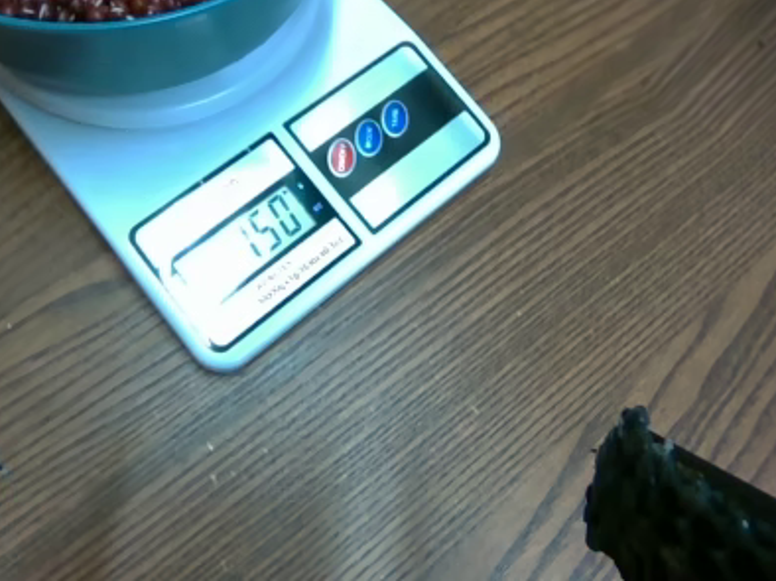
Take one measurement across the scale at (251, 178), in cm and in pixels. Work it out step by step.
Actual size ≈ 15.0 cm
Opposite edges: (94, 221), (382, 2)
Size in pixels = √((382 - 94)² + (221 - 2)²) = 362 px
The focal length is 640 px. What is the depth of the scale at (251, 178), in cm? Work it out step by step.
Distance from the camera = focal length × actual size / size in pixels = 640 × 15.0 / 362 = 26.5 cm
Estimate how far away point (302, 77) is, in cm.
25.6
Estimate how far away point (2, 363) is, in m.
0.231
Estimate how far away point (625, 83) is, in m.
0.295
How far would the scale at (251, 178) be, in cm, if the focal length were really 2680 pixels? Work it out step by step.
Distance from the camera = focal length × actual size / size in pixels = 2680 × 15.0 / 362 = 111.0 cm
